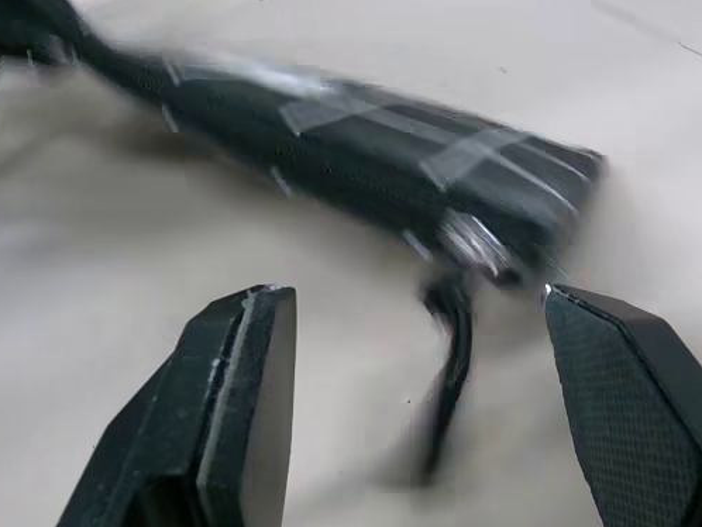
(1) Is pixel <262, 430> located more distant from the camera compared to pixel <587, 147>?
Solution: No.
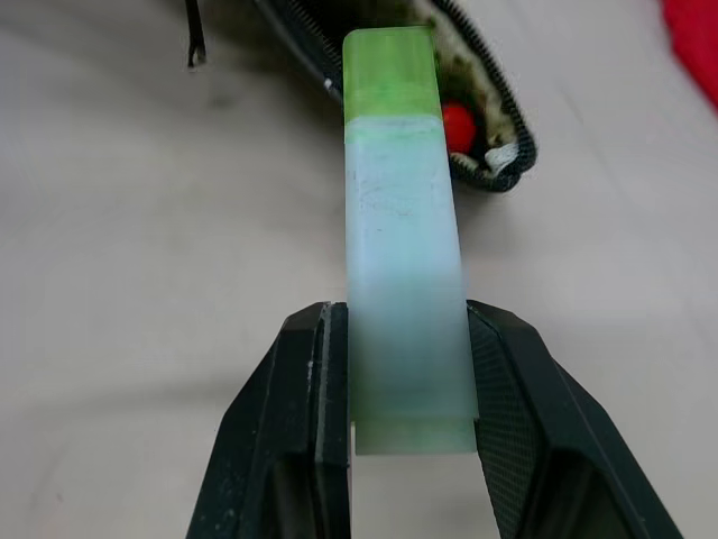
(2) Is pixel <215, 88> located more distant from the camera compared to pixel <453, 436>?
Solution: Yes.
